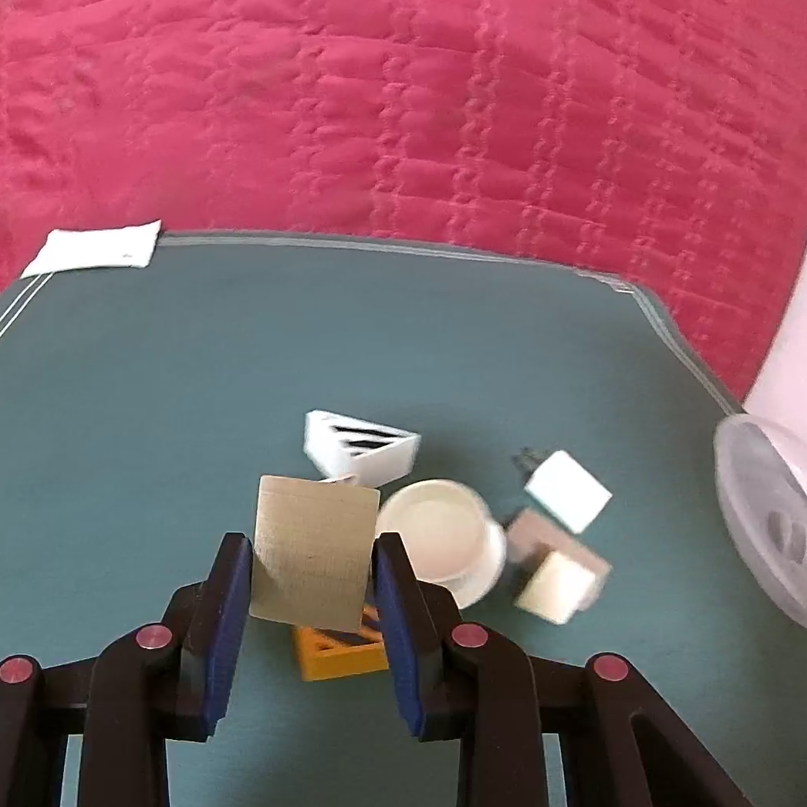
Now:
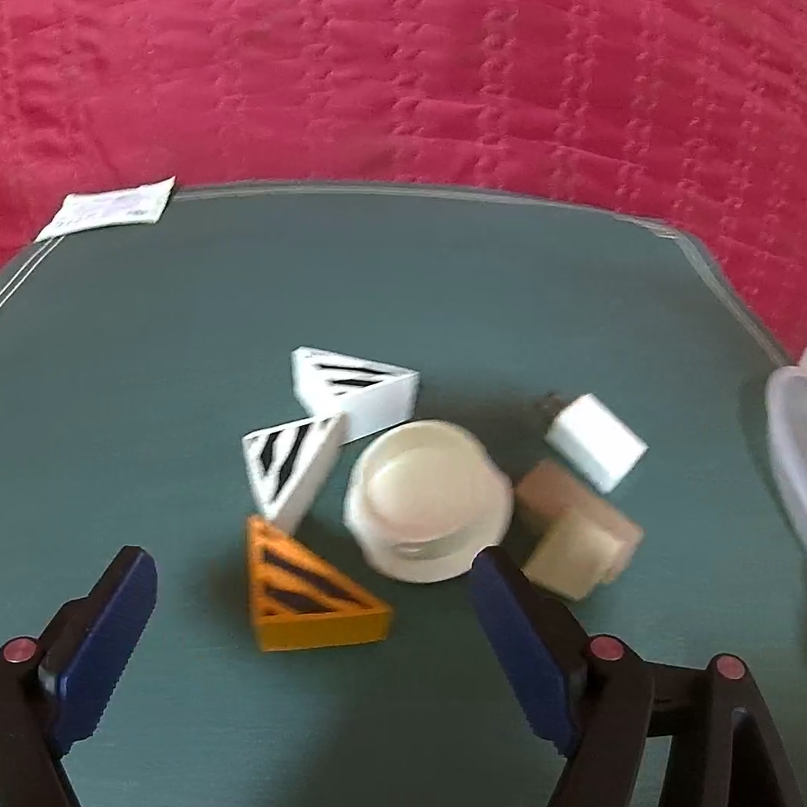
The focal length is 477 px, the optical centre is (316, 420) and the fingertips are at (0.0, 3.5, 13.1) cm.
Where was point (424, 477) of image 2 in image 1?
[434, 526]
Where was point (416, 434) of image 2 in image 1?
[427, 491]
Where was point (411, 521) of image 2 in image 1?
[424, 565]
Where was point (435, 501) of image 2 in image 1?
[443, 546]
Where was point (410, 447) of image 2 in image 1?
[422, 501]
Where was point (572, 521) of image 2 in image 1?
[553, 559]
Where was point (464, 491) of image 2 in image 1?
[466, 537]
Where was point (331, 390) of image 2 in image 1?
[347, 451]
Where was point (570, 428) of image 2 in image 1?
[545, 480]
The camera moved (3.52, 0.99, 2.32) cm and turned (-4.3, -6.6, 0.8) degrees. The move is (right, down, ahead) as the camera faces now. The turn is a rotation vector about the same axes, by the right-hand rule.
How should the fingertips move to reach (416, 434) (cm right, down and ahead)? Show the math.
Match in image 1: (427, 491)
Lens distortion: small
Without the rotation = (427, 491) rotated by (4.3, 6.6, -0.8) degrees = (486, 455)
Shift in x = 486 - 416 = 70 px
Pixels from centre = 486 - 316 = 170 px
Depth = (focal length * move right - pixels from centre * move ahead) / shift = (477 * 3.52 - 170 * 2.32) / 70 = (1679.04 - 394.4) / 70 = 1284.64 / 70 = 18.4 cm
Right of the camera = (x - centre x) * depth / focal length = (416 - 316) * 18.4 / 477 = 3.9 cm
Down from the camera = (y - centre y) * depth / focal length = (434 - 420) * 18.4 / 477 = 0.5 cm
From the fingertips = (right, down, depth) - fingertips = (3.9, 0.5, 18.4) - (0.0, 3.5, 13.1) = (3.9, -3.0, 5.3) cm
Between the fingers? no
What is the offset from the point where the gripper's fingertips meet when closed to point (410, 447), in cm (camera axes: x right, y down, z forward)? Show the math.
Match in image 1: (422, 501)
Lens distortion: small
Without the rotation = (422, 501) rotated by (4.3, 6.6, -0.8) degrees = (481, 465)
Shift in x = 481 - 410 = 71 px
Pixels from centre = 481 - 316 = 165 px
Depth = (focal length * move right - pixels from centre * move ahead) / shift = (477 * 3.52 - 165 * 2.32) / 71 = (1679.04 - 382.8) / 71 = 1296.24 / 71 = 18.3 cm
Right of the camera = (x - centre x) * depth / focal length = (410 - 316) * 18.3 / 477 = 3.6 cm
Down from the camera = (y - centre y) * depth / focal length = (447 - 420) * 18.3 / 477 = 1.0 cm
From the fingertips = (right, down, depth) - fingertips = (3.6, 1.0, 18.3) - (0.0, 3.5, 13.1) = (3.6, -2.5, 5.2) cm
Between the fingers? no
